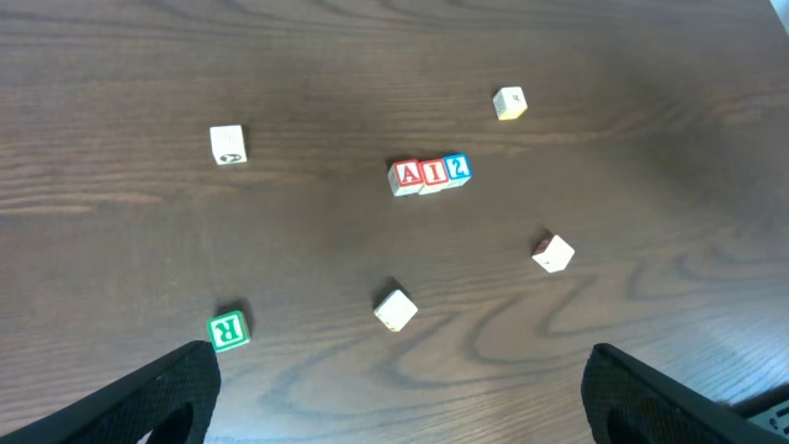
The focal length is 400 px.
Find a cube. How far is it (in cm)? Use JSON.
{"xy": [555, 252], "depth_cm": 46.8}
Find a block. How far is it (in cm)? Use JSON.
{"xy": [396, 310], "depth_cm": 40.4}
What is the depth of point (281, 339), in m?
0.399
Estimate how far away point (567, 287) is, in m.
0.493
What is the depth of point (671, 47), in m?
0.662
